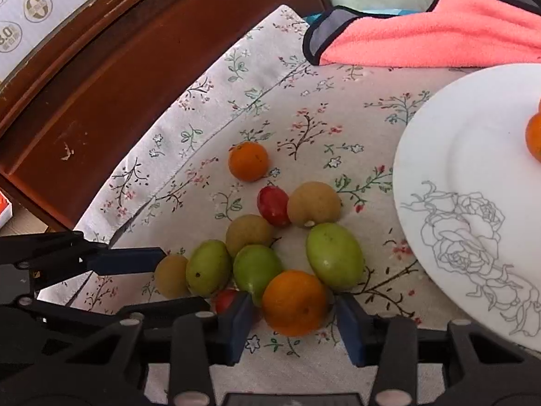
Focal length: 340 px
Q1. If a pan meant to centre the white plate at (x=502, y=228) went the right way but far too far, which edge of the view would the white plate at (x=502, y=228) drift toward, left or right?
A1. Left

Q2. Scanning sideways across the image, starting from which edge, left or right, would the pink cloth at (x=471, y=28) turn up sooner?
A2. Right

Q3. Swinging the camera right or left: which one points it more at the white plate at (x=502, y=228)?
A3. Right

